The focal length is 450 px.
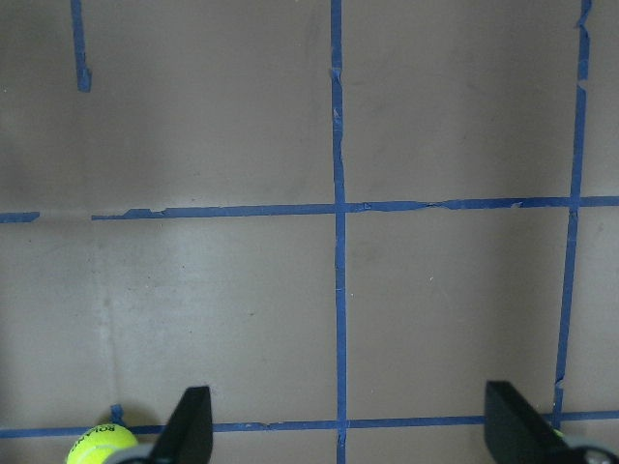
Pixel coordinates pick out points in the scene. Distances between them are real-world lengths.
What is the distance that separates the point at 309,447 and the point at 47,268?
33.8cm

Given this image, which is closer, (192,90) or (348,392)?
(192,90)

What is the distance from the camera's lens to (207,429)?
13.9cm

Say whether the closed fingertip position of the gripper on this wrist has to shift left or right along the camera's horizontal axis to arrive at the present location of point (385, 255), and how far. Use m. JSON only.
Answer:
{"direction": "right", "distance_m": 0.061}

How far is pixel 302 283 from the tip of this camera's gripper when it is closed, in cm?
30.6

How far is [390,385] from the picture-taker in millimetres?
485

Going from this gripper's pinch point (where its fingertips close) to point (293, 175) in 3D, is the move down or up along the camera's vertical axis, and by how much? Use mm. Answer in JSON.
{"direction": "up", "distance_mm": 113}

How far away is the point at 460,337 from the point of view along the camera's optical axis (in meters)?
0.477

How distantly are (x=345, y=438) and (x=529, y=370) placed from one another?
0.214 meters

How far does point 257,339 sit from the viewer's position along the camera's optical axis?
474 millimetres

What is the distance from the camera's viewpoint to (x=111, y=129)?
0.435 m

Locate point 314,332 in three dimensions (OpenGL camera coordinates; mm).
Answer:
(0, -109, -474)

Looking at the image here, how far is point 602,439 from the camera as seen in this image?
499 mm

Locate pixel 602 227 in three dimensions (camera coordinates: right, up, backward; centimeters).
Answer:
(29.5, 0.1, -45.8)

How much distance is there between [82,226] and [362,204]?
28.3cm

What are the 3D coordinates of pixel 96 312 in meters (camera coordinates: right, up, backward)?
(-0.229, -0.088, -0.466)

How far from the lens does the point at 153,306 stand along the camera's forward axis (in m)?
0.466

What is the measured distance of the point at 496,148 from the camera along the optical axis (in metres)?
0.443

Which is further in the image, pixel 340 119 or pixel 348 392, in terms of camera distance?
pixel 348 392

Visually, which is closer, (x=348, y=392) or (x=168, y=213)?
(x=168, y=213)

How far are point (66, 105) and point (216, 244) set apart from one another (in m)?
0.195

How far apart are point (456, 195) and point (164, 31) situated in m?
0.323

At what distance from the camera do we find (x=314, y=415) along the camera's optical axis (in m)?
0.490

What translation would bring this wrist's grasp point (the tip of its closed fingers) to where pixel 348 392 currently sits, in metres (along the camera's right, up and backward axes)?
(0.026, -0.118, -0.327)

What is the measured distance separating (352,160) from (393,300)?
0.151m
